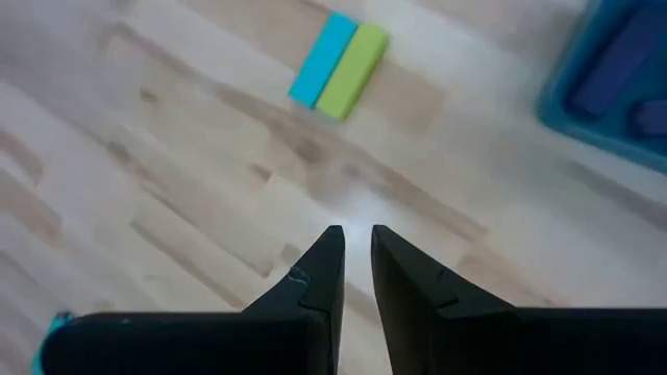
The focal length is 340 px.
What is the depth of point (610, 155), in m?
0.235
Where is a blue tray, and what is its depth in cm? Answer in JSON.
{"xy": [602, 131], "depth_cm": 23.4}
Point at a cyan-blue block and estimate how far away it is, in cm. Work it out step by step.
Location: (320, 63)
Edges: (310, 53), (335, 66)
Size in pixels = sqrt((335 - 310)^2 + (66 - 53)^2) = 28 px
Actual size ≈ 2.3 cm
Depth = focal length * actual size / size in pixels = 340 * 2.3 / 28 = 27.9 cm
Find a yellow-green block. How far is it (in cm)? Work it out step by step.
Location: (362, 55)
Edges: (328, 115), (378, 26)
Size in pixels = sqrt((378 - 328)^2 + (115 - 26)^2) = 102 px
Actual size ≈ 7.8 cm
Depth = focal length * actual size / size in pixels = 340 * 7.8 / 102 = 26.0 cm
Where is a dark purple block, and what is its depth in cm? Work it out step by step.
Location: (636, 42)
Edges: (606, 48), (636, 70)
Size in pixels = sqrt((636 - 606)^2 + (70 - 48)^2) = 37 px
Actual size ≈ 2.3 cm
Depth = focal length * actual size / size in pixels = 340 * 2.3 / 37 = 21.1 cm
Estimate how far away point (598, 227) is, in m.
0.240
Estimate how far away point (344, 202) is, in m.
0.289
